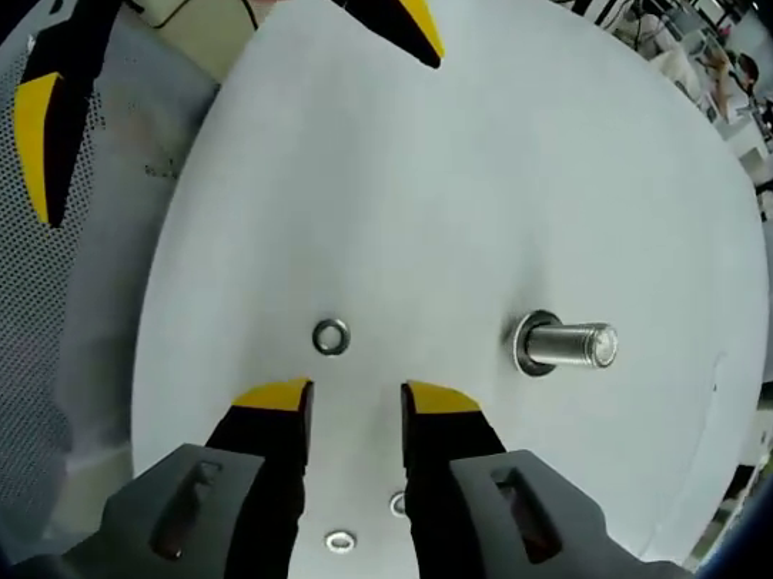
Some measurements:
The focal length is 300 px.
> What width must the gripper clear to close on the small washer at [338, 348]?
0.8 inches
